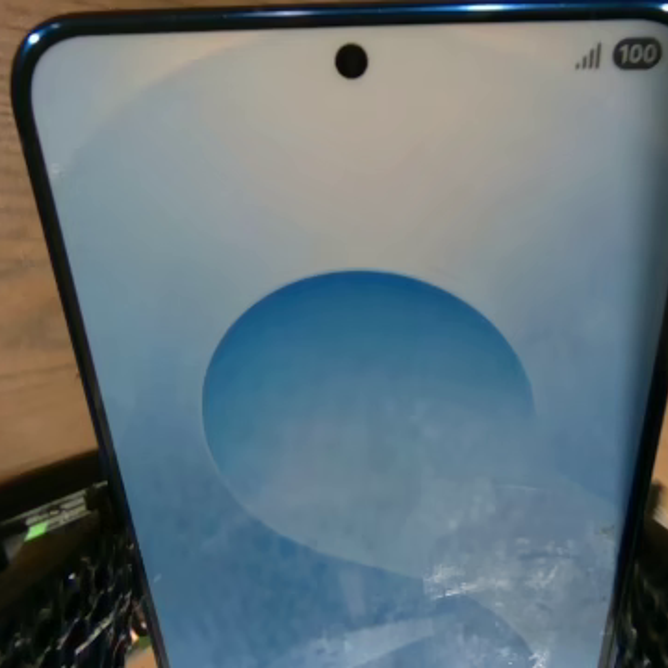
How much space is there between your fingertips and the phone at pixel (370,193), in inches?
2.2 in.
